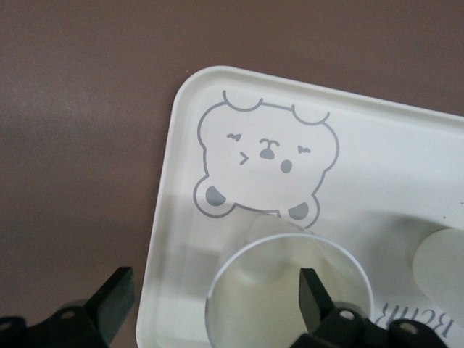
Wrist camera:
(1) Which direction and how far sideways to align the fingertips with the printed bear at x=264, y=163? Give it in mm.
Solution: right 32
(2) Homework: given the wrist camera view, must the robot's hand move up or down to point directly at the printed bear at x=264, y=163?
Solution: up
